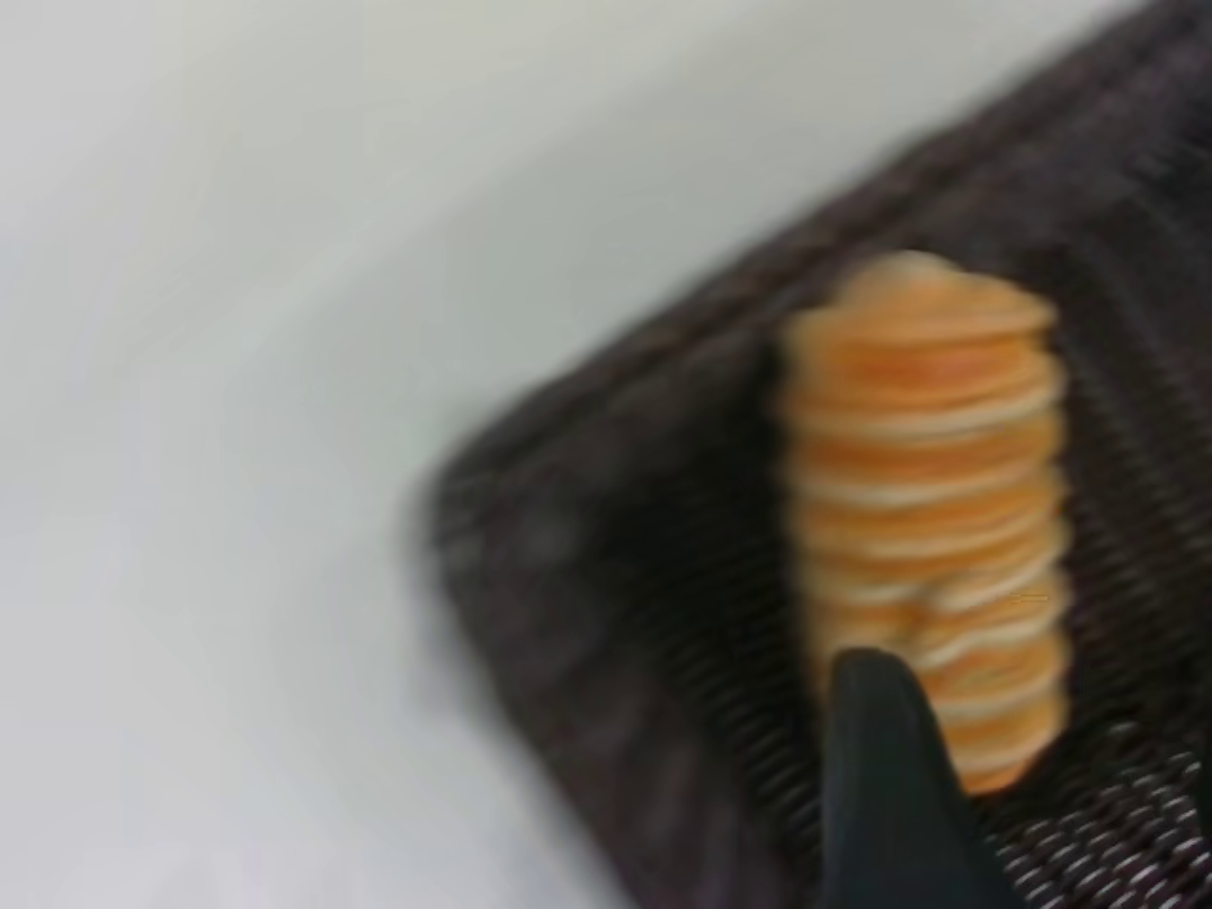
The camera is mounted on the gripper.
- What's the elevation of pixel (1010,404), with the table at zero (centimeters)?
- Its height is 5.2 cm.
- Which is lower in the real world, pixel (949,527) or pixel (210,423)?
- It's pixel (210,423).
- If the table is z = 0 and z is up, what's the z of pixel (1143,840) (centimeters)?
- It's 2.2 cm up.
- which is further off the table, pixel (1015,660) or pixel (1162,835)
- It's pixel (1015,660).
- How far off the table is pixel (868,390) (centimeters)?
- Its height is 4.7 cm.
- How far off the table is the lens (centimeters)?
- The camera is at 35.0 cm.
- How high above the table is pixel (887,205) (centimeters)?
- It's 1.6 cm up.
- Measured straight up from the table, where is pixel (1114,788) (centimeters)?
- It's 2.0 cm up.
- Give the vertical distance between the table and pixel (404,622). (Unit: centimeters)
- Its height is 0.0 cm.
